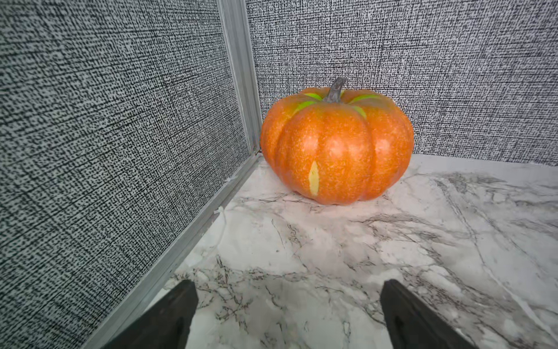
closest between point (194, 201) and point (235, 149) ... point (194, 201)
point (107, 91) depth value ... 22 cm
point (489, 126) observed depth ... 37 cm
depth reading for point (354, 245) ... 23 cm
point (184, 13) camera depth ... 29 cm
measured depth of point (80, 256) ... 21 cm
